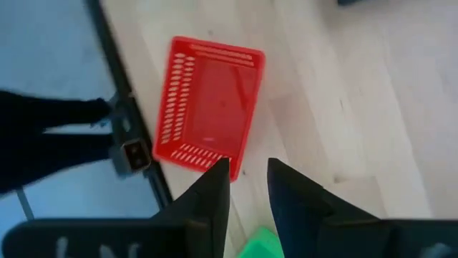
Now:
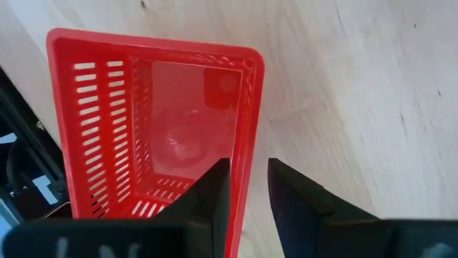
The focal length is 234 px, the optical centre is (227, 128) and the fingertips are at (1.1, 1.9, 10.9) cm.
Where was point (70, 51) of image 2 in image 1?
[176, 46]
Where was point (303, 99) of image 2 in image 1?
[287, 87]
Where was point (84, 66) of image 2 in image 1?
[179, 58]
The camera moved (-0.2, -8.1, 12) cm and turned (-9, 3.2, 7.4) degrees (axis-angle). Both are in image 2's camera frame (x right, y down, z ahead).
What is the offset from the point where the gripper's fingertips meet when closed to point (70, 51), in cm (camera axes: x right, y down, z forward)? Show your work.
In image 1: (176, 46)
Lens distortion: small
Corrected for the turn = (176, 46) rotated by (9, -3.2, -7.4) degrees = (144, 9)
Parallax in x = 144 - 70 = 74 px
Pixels from centre = 144 - 227 = -83 px
Depth = (focal length * move right - pixels from centre * move ahead) / parallax = (234 * (-0.2) - (-83) * 12) / 74 = (-46.8 - (-996)) / 74 = 949.2 / 74 = 12.8 cm
Right of the camera = (x - centre x) * depth / focal length = (70 - 227) * 12.8 / 234 = -8.6 cm
Down from the camera = (y - centre y) * depth / focal length = (51 - 128) * 12.8 / 234 = -4.2 cm
Offset = (right, down, depth) - fingertips = (-8.6, -4.2, 12.8) - (1.1, 1.9, 10.9) = (-9.7, -6.1, 1.9) cm
Would the fingertips close on that exact spot? no
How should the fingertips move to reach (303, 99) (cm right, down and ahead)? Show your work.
In image 1: (287, 87)
Lens distortion: small
Corrected for the turn = (287, 87) rotated by (9, -3.2, -7.4) degrees = (267, 42)
Parallax in y = 42 - 99 = -57 px
Pixels from centre = 42 - 128 = -86 px
Depth = (focal length * move down - pixels from centre * move ahead) / parallax = (234 * (-8.1) - (-86) * 12) / (-57) = (-1895.4 - (-1032)) / (-57) = -863.4 / (-57) = 15.1 cm
Right of the camera = (x - centre x) * depth / focal length = (303 - 227) * 15.1 / 234 = 4.9 cm
Down from the camera = (y - centre y) * depth / focal length = (99 - 128) * 15.1 / 234 = -1.9 cm
Offset = (right, down, depth) - fingertips = (4.9, -1.9, 15.1) - (1.1, 1.9, 10.9) = (3.8, -3.8, 4.2) cm
Would the fingertips close on that exact spot? no
